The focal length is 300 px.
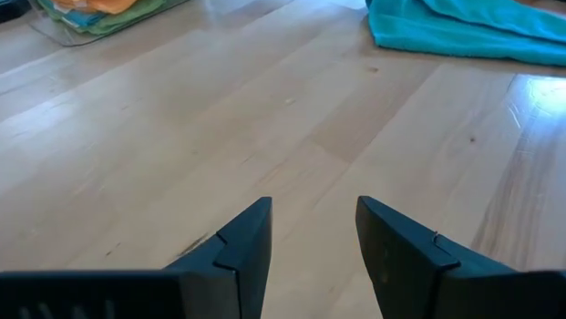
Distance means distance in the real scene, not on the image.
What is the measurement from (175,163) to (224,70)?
0.14 m

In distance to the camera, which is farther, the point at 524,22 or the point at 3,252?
the point at 524,22

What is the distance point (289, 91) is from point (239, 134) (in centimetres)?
7.6

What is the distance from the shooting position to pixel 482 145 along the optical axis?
0.24 metres

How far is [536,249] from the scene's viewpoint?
0.607 ft

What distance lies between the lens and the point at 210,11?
1.422 ft

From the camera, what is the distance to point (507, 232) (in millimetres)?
193

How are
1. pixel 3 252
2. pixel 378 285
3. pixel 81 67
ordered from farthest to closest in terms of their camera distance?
pixel 81 67 > pixel 3 252 > pixel 378 285

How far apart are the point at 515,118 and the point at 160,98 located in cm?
33.7

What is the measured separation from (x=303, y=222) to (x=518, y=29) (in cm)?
35.7

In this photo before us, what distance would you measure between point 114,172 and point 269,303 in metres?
0.16

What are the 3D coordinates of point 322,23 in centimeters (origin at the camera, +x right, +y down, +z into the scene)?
(5.3, -18.5, 39.9)

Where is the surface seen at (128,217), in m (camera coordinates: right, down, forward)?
(-0.109, 0.041, 0.208)

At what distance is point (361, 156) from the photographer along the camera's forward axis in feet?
0.79

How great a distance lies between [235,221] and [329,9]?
425mm

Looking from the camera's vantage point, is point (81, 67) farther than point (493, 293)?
Yes

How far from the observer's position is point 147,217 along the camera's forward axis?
0.680ft

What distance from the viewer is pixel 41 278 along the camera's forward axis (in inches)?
1.37

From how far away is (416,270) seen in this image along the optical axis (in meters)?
0.06

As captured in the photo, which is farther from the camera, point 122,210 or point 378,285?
point 122,210

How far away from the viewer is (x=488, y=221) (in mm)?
198

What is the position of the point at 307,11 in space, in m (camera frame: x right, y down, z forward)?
(0.035, -0.213, 0.424)

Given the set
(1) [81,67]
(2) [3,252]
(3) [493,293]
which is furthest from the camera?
(1) [81,67]
